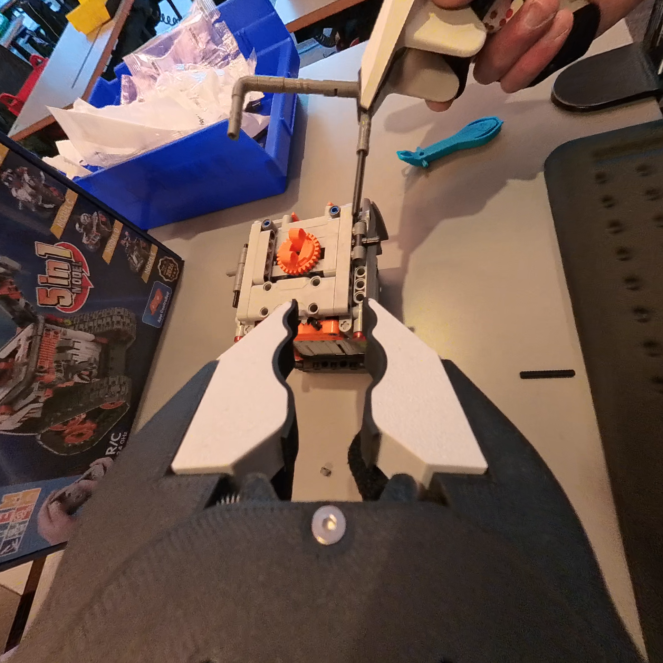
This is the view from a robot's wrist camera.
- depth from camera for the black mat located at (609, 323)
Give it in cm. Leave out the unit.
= 17.8
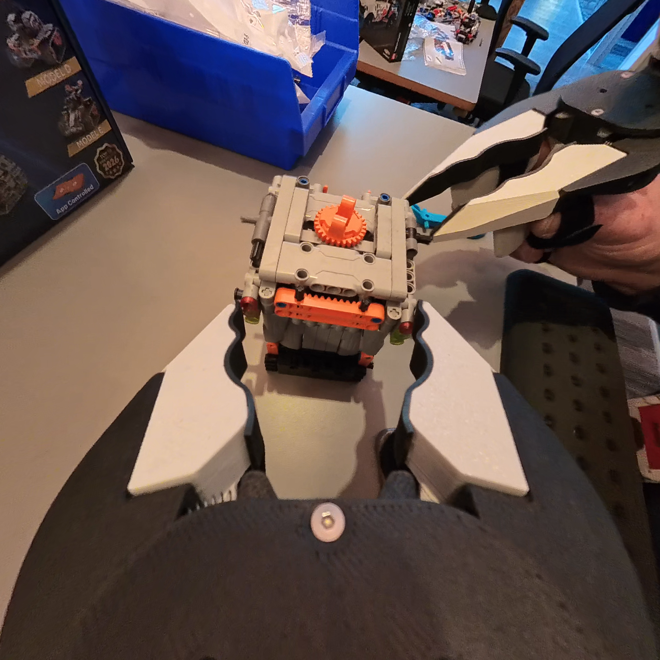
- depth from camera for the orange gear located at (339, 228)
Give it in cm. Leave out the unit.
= 14.0
